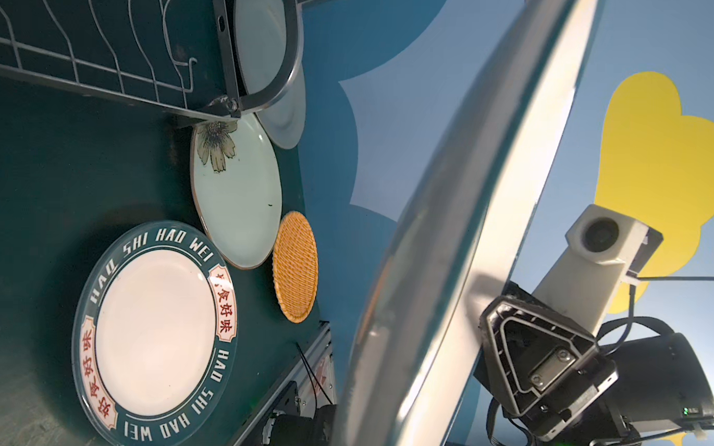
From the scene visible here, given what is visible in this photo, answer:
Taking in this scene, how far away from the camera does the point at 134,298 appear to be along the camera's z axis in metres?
0.281

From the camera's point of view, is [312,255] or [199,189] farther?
[312,255]

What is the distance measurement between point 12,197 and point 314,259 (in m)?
0.468

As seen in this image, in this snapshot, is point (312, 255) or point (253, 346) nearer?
point (253, 346)

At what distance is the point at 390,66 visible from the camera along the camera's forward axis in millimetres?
673

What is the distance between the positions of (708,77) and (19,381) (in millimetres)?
858

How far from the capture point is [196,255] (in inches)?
13.76

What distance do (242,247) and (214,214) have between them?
67 millimetres

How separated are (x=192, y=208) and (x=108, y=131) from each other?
109mm

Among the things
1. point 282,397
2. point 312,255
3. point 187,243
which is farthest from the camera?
point 312,255

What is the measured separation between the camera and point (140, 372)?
0.280 m

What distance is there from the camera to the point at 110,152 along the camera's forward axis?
0.279m

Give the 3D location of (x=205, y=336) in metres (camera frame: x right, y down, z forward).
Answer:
(-0.169, 0.119, 0.360)

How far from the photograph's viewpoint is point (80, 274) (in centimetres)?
24.4

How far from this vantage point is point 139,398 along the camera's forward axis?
0.275m

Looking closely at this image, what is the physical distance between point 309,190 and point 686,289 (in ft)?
2.208

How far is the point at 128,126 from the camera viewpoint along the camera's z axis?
11.75 inches

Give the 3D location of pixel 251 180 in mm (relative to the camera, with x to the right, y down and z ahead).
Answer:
(-148, -51, 478)

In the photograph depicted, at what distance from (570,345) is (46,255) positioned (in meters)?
0.348

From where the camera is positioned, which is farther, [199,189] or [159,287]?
[199,189]

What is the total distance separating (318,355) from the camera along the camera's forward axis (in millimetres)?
698

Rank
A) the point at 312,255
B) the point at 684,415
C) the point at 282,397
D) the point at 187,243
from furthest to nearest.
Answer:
the point at 312,255
the point at 282,397
the point at 187,243
the point at 684,415

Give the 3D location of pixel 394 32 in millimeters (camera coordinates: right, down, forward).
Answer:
(60, -304, 664)
